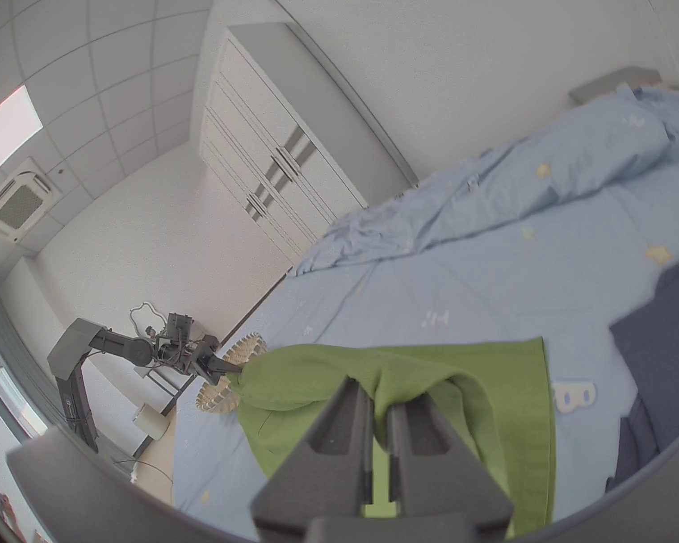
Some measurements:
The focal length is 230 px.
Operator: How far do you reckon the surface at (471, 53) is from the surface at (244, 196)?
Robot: Best guess: 88.9 inches.
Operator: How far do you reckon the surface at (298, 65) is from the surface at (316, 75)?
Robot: Best guess: 5.6 inches.
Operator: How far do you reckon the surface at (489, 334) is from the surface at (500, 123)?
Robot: Best guess: 52.3 inches.
